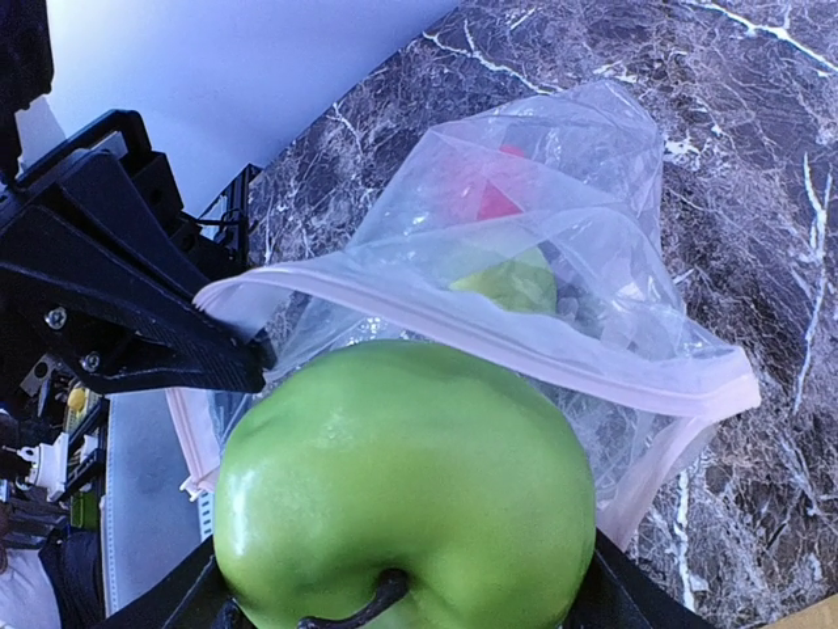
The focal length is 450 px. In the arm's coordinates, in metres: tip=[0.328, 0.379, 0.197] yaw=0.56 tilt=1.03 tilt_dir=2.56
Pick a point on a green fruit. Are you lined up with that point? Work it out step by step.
Green fruit: at (406, 455)
Where the gripper would land, going straight down: (408, 543)
Gap right in the picture ≈ 0.023 m
Gap up in the picture ≈ 0.015 m
Picture right, in the arm's axes = (cos(yaw), sin(yaw)) = (cos(0.56), sin(0.56)) = (0.847, 0.531)
Picture up, in the arm's axes = (-sin(yaw), cos(yaw)) = (-0.531, 0.847)
Move = gap right × picture right + gap up × picture up = 0.023 × (0.847, 0.531) + 0.015 × (-0.531, 0.847) = (0.012, 0.025) m
Target = tip + move = (0.328, 0.379) + (0.012, 0.025) = (0.340, 0.404) m
Length of the move = √(0.012² + 0.025²) = 0.028 m
Lined up (within 0.02 m)? 0.028 ≥ 0.02, so no
